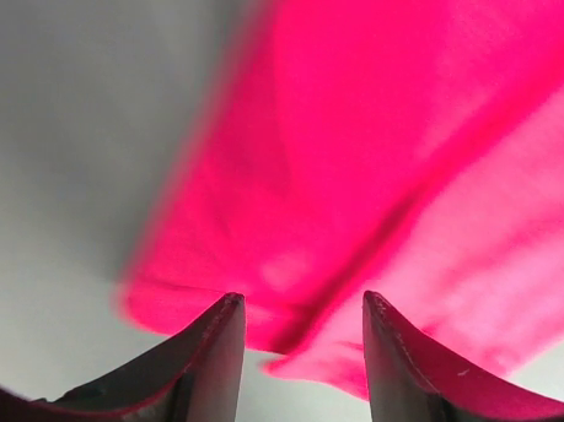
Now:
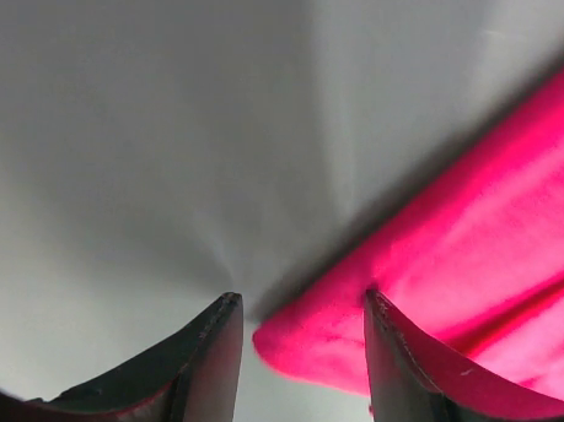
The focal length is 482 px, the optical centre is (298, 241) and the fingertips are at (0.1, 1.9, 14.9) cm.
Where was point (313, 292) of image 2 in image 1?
[156, 237]
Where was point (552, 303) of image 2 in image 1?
[408, 231]
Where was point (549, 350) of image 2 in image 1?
[435, 286]
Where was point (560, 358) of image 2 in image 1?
[450, 294]
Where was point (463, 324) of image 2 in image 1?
[320, 271]
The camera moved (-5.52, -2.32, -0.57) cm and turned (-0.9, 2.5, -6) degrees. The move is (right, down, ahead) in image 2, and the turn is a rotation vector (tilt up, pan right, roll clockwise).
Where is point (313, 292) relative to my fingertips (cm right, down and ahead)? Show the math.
Match in image 1: (156, 237)
Lens distortion: small
Corrected for the turn = (156, 237) rotated by (0.9, -2.5, 6) degrees = (134, 213)
Shift in x = 134 − 313 = -179 px
Pixels from centre = 134 − 298 = -164 px
Depth = (focal length × move right − pixels from centre × move ahead) ÷ shift = (482 × (-5.52) − (-164) × (-0.57)) ÷ (-179) = (-2660.64 − 93.48) ÷ (-179) = -2754.12 ÷ (-179) = 15.4 cm
Right of the camera = (x − centre x) × depth ÷ focal length = (313 − 298) × 15.4 ÷ 482 = 0.5 cm
Down from the camera = (y − centre y) × depth ÷ focal length = (292 − 241) × 15.4 ÷ 482 = 1.6 cm
From the fingertips = (right, down, depth) − fingertips = (0.5, 1.6, 15.4) − (0.1, 1.9, 14.9) = (0.4, -0.3, 0.5) cm
If I closed now, would that point be between the fingertips? maybe
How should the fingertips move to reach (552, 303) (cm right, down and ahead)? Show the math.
Match in image 1: (408, 231)
Lens distortion: small
Corrected for the turn = (408, 231) rotated by (0.9, -2.5, 6) degrees = (387, 234)
Shift in x = 387 − 552 = -165 px
Pixels from centre = 387 − 298 = 89 px
Depth = (focal length × move right − pixels from centre × move ahead) ÷ shift = (482 × (-5.52) − 89 × (-0.57)) ÷ (-165) = (-2660.64 − (-50.73)) ÷ (-165) = -2609.91 ÷ (-165) = 15.8 cm
Right of the camera = (x − centre x) × depth ÷ focal length = (552 − 298) × 15.8 ÷ 482 = 8.3 cm
Down from the camera = (y − centre y) × depth ÷ focal length = (303 − 241) × 15.8 ÷ 482 = 2.0 cm
From the fingertips = (right, down, depth) − fingertips = (8.3, 2.0, 15.8) − (0.1, 1.9, 14.9) = (8.2, 0.1, 0.9) cm
If I closed now, would that point be between the fingertips? no
